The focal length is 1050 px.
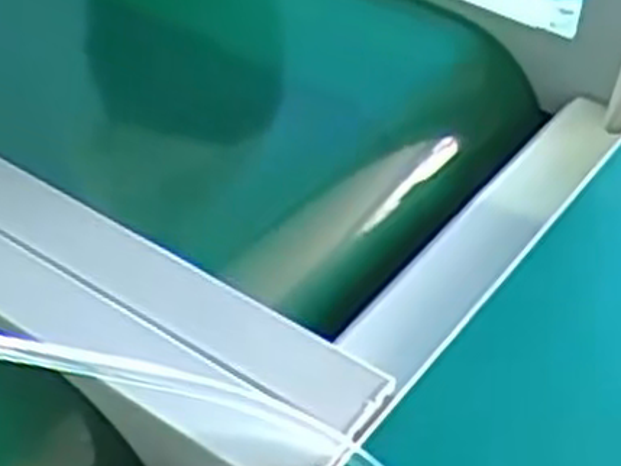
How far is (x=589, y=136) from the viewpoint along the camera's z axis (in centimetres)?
64.8

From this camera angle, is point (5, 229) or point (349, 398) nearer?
point (349, 398)

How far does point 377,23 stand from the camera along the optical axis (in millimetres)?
708

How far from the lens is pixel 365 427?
44.8 centimetres

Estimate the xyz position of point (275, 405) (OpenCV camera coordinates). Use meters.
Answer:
(-0.015, 0.074, 0.451)

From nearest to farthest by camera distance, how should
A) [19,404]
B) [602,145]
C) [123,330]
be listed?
[19,404], [123,330], [602,145]

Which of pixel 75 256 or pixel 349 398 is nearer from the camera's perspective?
pixel 349 398

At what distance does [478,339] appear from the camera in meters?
0.492

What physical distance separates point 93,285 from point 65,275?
0.016 m

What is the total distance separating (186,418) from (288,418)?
43 millimetres

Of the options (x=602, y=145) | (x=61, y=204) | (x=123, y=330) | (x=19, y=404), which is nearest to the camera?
(x=19, y=404)

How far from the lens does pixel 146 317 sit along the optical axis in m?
0.494

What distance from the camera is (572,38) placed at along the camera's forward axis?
0.674 metres

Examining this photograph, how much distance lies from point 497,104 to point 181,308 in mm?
298

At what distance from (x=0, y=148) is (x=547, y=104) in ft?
4.707

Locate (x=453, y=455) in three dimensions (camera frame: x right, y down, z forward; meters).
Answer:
(0.061, 0.094, 0.442)

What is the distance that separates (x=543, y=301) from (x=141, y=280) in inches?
7.68

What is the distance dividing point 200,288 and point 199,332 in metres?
0.028

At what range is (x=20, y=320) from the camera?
19.43 inches

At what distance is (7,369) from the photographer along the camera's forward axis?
1.323 ft

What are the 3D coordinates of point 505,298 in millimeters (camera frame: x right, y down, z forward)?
(95, 32, 507)

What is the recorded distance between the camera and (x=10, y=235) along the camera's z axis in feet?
1.752

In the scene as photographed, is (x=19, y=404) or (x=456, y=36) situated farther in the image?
(x=456, y=36)
